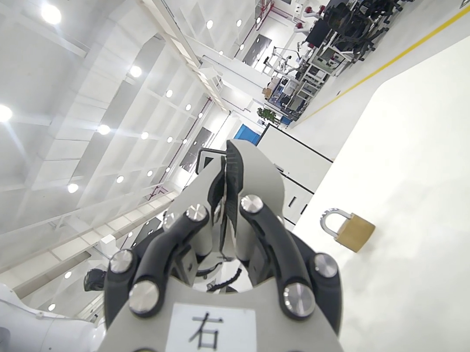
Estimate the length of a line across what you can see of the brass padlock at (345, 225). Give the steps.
Actual size ≈ 4.7 cm
Opposite edges: (336, 241), (353, 213)
Apparent size = sqrt((353 - 336)^2 + (241 - 213)^2) = 33 px
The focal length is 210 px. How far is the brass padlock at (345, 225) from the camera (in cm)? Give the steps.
Distance from the camera = focal length * actual size / apparent size = 210 * 4.7 / 33 = 29.9 cm
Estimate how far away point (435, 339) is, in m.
0.143
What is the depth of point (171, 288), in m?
0.066
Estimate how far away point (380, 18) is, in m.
3.804
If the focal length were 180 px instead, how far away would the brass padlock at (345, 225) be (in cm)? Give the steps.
Distance from the camera = focal length * actual size / apparent size = 180 * 4.7 / 33 = 25.6 cm
